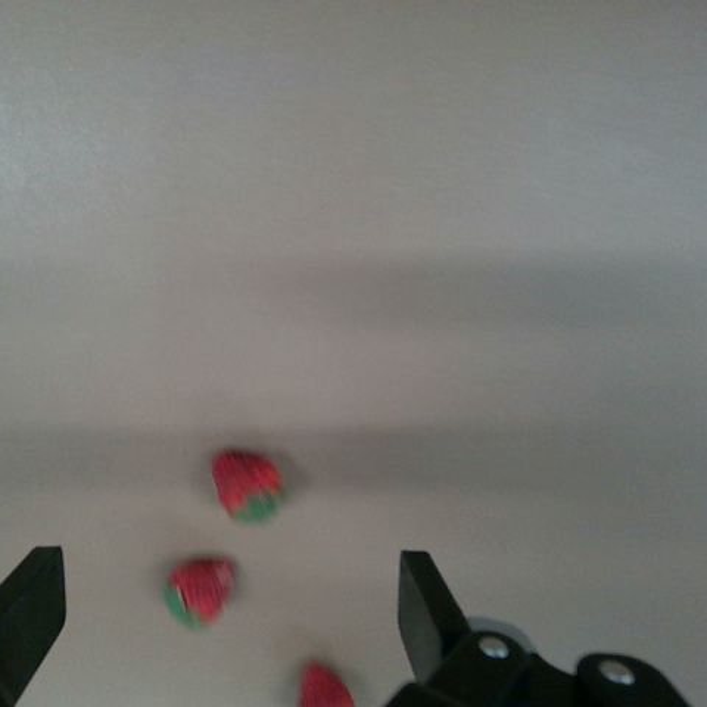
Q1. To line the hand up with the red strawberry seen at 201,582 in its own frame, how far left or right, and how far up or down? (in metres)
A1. 0.026 metres left, 0.071 metres down

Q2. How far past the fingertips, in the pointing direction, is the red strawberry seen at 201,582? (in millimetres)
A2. Around 120 millimetres

